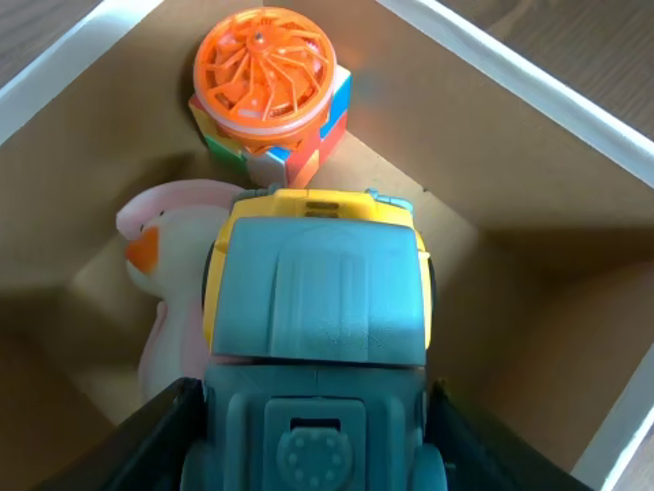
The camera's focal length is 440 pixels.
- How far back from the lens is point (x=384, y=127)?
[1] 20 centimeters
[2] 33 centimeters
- 1
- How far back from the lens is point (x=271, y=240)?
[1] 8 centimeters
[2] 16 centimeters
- 1
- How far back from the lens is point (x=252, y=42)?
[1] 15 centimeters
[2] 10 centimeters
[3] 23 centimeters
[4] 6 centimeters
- 1
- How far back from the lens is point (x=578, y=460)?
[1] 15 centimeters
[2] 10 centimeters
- 2
